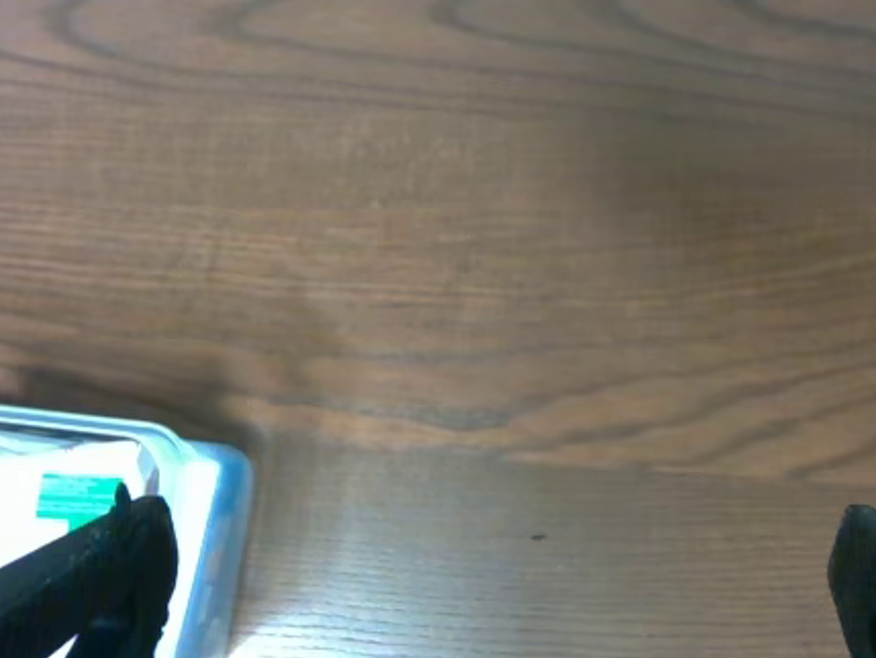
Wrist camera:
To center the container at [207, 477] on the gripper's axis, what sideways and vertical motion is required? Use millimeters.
141mm left; 129mm down.

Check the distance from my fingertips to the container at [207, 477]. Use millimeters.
Approx. 262mm.

